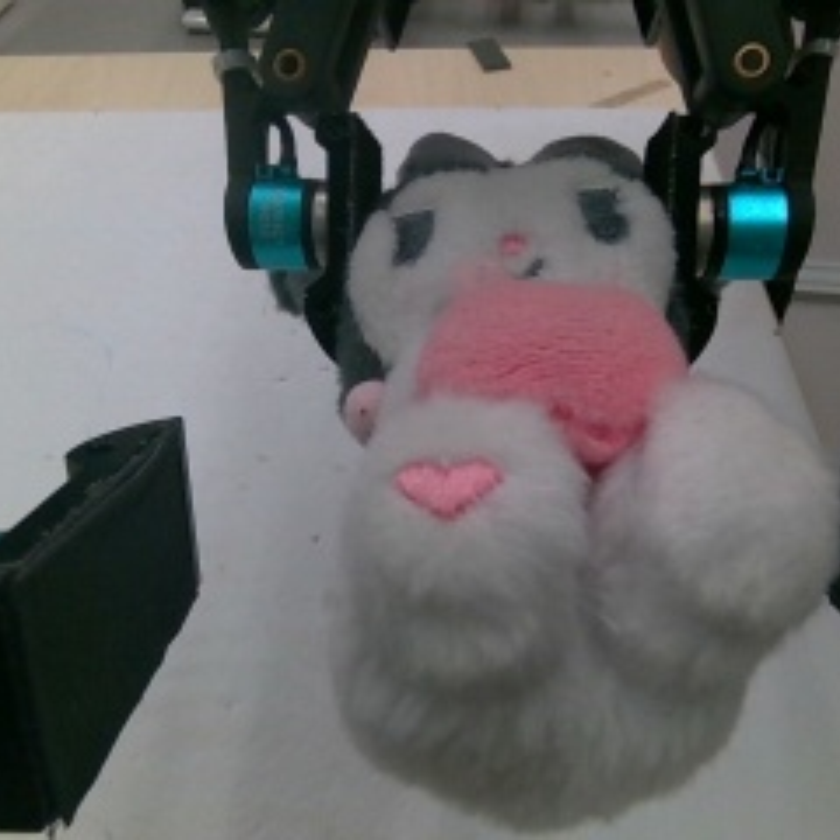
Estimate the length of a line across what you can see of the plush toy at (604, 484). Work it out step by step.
Physical size ≈ 3.9 cm
Opposite edges: (357, 474), (839, 495)
Apparent size = √((839 − 357)² + (495 − 474)²) = 482 px
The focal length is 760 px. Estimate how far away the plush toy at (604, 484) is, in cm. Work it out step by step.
Depth = focal length × physical size ÷ apparent size = 760 × 3.9 ÷ 482 = 6.1 cm
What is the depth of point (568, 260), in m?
0.088
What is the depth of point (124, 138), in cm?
46.0
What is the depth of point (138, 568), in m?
0.097
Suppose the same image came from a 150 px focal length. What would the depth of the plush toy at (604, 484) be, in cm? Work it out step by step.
Depth = focal length × physical size ÷ apparent size = 150 × 3.9 ÷ 482 = 1.2 cm
